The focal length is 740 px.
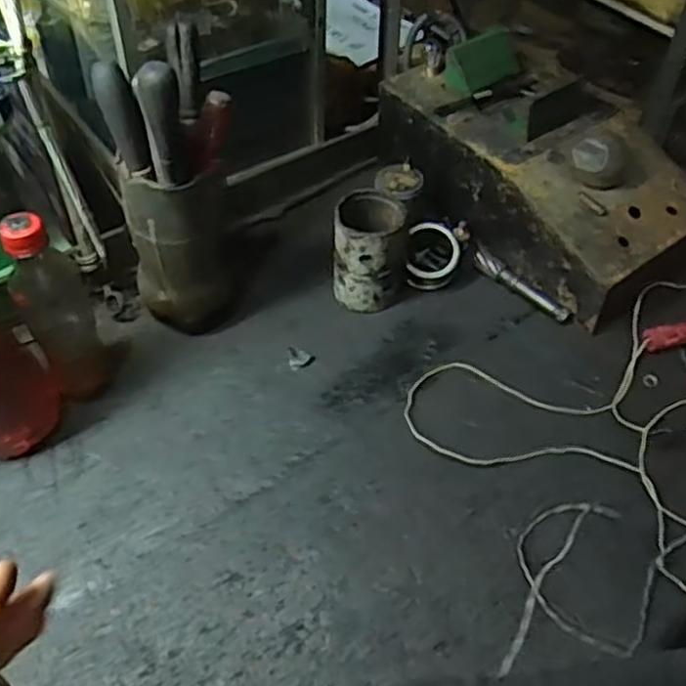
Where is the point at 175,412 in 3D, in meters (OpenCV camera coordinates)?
(-0.151, 0.063, 0.676)

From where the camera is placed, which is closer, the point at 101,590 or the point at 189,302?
the point at 101,590

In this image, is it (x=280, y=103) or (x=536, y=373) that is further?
(x=280, y=103)

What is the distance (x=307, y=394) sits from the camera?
0.691 meters

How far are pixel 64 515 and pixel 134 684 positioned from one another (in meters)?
0.149

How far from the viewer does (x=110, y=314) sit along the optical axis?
733 millimetres

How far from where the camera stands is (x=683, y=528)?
1.958 feet

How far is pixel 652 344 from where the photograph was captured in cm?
70.6

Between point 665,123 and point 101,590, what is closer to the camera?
point 101,590

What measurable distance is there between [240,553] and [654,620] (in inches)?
12.65

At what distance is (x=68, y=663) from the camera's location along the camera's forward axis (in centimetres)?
54.4

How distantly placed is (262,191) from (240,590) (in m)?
0.555

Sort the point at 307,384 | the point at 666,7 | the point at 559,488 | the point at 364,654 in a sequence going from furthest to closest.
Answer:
the point at 666,7, the point at 307,384, the point at 559,488, the point at 364,654

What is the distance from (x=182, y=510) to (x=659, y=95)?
142.3cm

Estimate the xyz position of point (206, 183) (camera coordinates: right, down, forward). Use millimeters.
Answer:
(-113, -133, 613)

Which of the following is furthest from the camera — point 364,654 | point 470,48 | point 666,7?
point 666,7

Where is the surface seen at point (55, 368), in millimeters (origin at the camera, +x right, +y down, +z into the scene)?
(-248, 22, 650)

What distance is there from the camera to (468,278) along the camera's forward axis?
80.1 cm

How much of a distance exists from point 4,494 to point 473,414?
0.405m

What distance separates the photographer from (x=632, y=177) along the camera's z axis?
0.736m

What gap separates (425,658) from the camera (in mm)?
547

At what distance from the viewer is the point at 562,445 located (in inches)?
25.52

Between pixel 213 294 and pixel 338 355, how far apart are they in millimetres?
132
